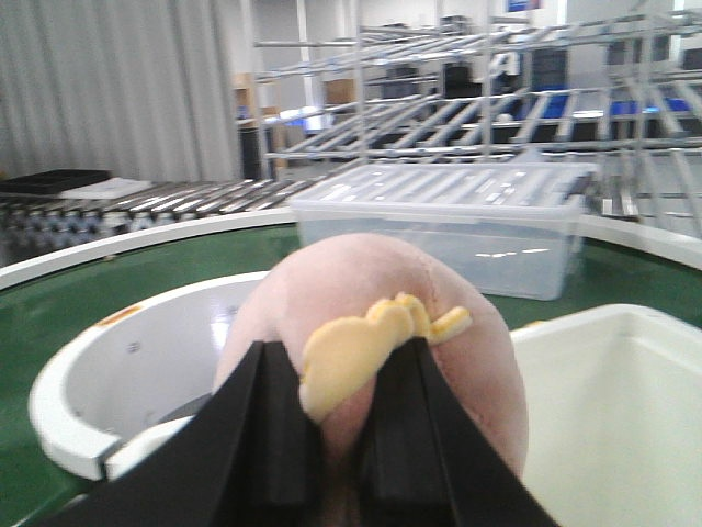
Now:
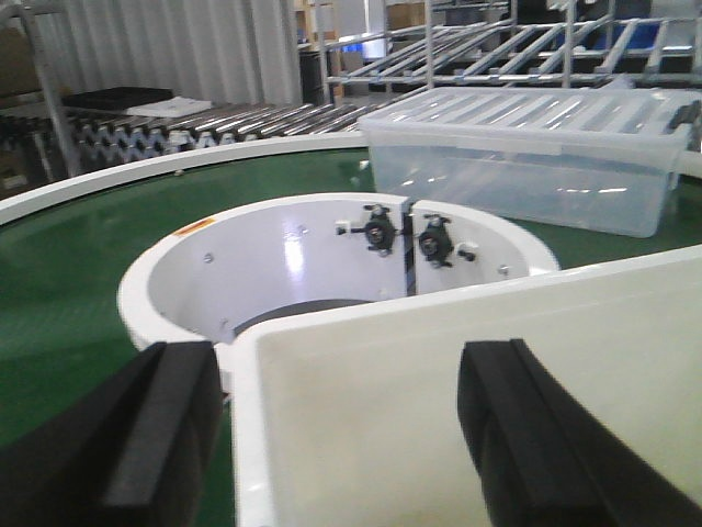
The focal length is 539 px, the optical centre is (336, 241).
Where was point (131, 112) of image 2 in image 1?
[65, 195]
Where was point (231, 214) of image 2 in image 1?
[159, 300]
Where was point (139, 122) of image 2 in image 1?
[74, 205]
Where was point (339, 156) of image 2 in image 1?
[274, 232]
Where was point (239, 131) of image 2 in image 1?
[176, 210]
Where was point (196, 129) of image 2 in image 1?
[133, 209]
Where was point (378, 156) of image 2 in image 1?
[309, 231]
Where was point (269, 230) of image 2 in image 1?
[197, 313]
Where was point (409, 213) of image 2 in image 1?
hidden
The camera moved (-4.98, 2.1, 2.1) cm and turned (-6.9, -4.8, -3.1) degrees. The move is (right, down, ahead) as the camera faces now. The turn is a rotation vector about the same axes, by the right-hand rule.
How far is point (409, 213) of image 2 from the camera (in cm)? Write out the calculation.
Same point in image 1: hidden, so can't triangulate
Depth ≈ 101.9 cm
